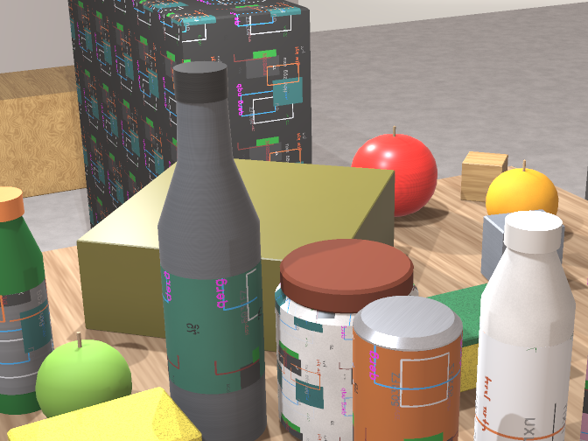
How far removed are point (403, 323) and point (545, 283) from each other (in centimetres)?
9.9

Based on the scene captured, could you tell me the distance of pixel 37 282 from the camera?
0.648m

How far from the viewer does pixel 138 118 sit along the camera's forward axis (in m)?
2.075

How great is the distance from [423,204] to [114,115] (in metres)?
1.405

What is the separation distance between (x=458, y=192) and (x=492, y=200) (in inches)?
5.14

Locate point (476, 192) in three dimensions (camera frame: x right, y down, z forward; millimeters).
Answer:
(182, -28, 1016)

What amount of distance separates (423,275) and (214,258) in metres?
0.320

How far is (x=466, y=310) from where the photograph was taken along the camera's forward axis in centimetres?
70.5

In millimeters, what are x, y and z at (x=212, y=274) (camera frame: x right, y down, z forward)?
(-46, 31, 581)

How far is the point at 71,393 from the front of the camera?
0.617 meters

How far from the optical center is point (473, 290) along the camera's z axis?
73.5 centimetres

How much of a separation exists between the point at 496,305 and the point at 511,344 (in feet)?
0.072

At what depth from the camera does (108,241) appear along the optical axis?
749 mm

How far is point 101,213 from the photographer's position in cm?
254.5

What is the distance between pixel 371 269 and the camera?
60.6cm

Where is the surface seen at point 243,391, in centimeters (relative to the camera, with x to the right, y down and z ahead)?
(-3.0, 10.3, 61.6)

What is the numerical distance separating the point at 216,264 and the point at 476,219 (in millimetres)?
453

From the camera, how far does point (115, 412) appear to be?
23.65 inches
